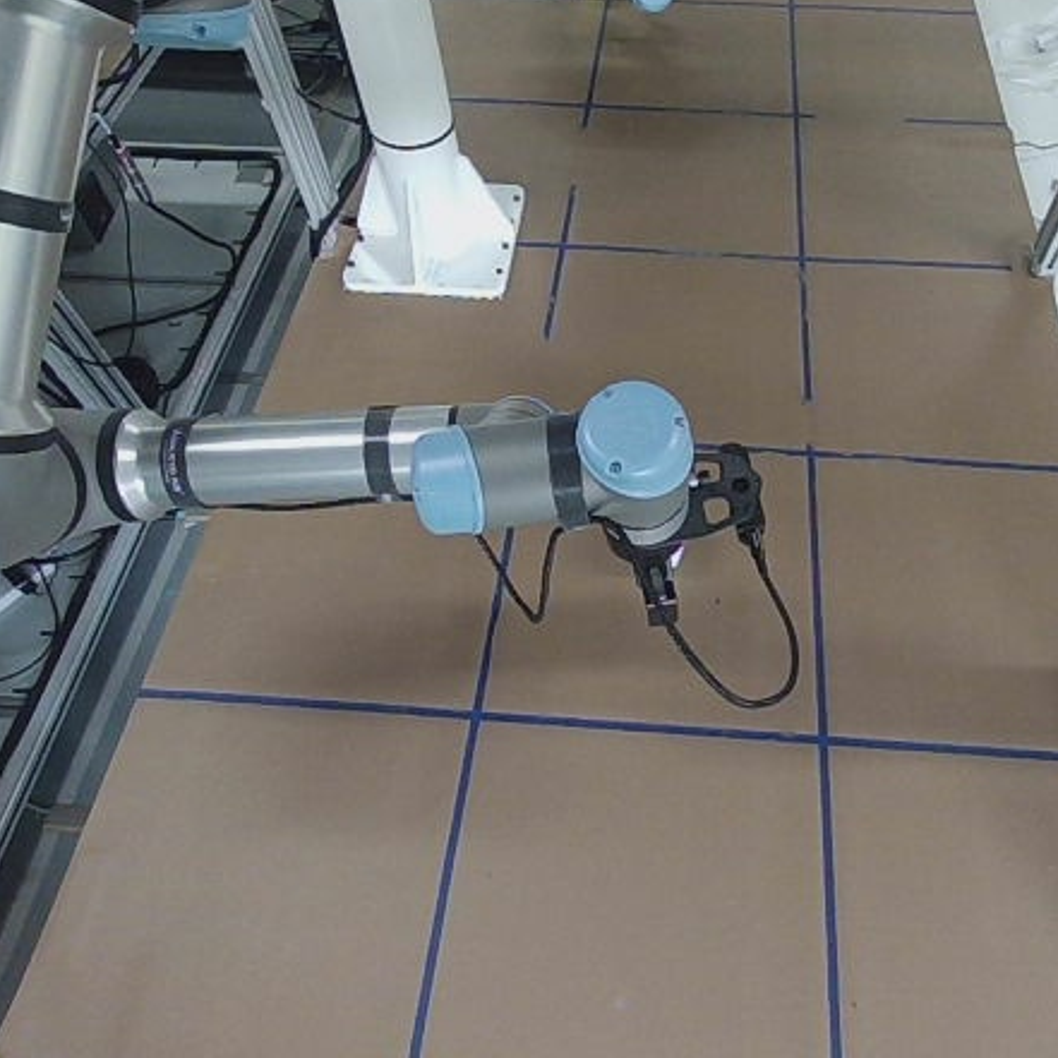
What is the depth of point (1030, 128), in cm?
184.6
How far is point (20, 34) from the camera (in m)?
0.535
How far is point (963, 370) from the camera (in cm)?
132.7
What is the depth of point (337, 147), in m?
1.376
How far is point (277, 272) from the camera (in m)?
2.626
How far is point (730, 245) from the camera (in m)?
1.489
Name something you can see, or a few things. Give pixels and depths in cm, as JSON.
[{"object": "white pedestal column", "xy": [425, 221], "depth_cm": 137.1}]
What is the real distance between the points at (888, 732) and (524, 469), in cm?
62.7
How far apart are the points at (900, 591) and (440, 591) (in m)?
0.584
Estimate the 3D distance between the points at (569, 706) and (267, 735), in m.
0.346
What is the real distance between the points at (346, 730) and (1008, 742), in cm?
75.9
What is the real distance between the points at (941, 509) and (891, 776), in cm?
37.4
